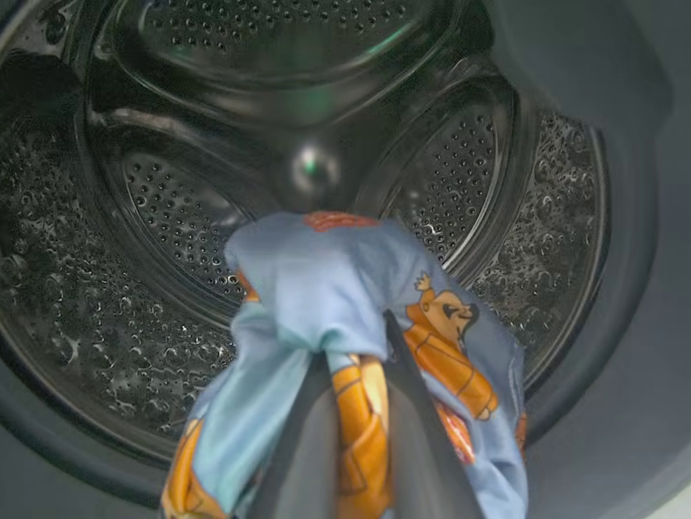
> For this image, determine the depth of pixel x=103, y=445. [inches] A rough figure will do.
7in
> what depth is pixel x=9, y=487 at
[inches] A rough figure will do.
5in
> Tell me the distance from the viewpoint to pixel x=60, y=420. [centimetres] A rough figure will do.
17cm
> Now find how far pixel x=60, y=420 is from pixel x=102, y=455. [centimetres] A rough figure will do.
3cm
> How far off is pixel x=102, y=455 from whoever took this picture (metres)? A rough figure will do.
0.18m
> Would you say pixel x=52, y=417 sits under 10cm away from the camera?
no
